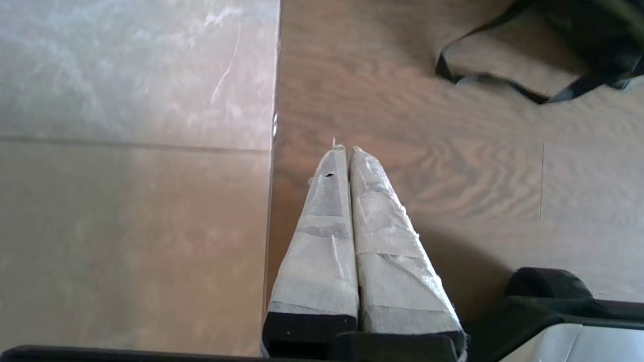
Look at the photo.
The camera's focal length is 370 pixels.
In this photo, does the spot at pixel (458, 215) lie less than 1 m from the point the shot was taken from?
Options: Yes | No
Yes
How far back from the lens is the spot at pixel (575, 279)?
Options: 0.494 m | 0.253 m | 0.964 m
0.494 m
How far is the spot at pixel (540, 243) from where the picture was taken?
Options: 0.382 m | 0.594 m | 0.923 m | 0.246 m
0.594 m
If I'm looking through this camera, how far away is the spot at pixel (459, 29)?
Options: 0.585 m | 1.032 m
0.585 m
